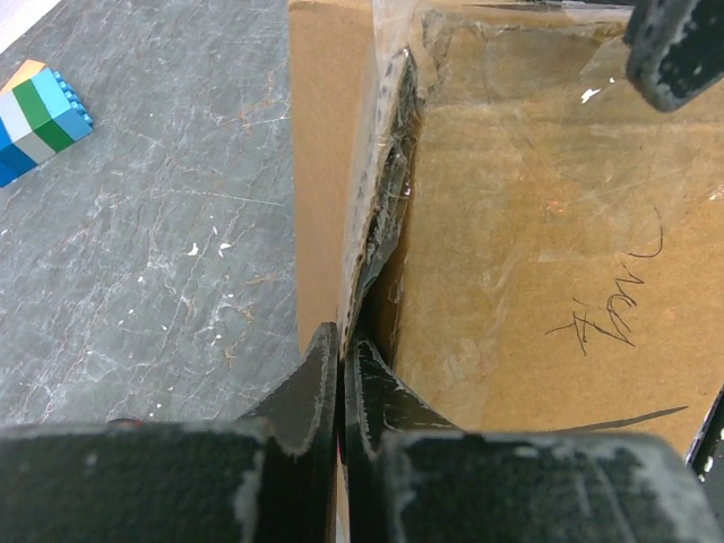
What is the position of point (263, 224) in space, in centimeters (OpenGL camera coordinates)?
(-7.7, 3.6, -37.9)

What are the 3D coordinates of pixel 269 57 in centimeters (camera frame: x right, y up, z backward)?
(-8.6, 20.0, -45.3)

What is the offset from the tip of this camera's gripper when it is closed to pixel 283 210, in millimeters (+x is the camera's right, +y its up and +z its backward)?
(-56, 66, -233)

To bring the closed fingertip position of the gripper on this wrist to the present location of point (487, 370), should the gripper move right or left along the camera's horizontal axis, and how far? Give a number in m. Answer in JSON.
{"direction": "right", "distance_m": 0.036}

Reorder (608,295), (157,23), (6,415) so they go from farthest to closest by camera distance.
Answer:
(157,23) → (6,415) → (608,295)

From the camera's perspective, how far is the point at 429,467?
0.105 feet

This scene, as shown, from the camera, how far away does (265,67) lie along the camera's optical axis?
448mm

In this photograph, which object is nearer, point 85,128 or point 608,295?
point 608,295

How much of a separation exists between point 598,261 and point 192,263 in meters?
0.319

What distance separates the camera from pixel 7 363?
0.357 metres

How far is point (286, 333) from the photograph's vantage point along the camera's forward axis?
0.341m

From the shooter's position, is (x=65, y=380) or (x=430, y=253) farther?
(x=65, y=380)

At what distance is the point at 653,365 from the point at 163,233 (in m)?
0.352

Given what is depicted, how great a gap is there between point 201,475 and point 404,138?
0.070m

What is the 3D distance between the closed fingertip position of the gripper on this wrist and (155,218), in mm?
300

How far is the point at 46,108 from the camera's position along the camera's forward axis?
0.417 metres

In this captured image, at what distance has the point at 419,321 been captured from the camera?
0.108 metres

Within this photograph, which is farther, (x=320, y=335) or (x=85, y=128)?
(x=85, y=128)

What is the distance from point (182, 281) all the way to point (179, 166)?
0.355ft

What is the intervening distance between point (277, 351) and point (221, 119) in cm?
22.1

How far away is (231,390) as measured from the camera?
32.9 centimetres

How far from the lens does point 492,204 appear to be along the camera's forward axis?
0.319 ft

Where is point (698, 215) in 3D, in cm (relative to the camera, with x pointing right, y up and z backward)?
(7.6, 1.3, -11.1)

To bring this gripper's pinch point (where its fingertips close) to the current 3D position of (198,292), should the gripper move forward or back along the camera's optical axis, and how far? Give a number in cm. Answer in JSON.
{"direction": "forward", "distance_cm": 21.3}

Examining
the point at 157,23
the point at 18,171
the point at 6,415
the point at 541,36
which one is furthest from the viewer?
the point at 157,23

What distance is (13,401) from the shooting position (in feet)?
1.130

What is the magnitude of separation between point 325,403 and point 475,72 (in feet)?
0.207
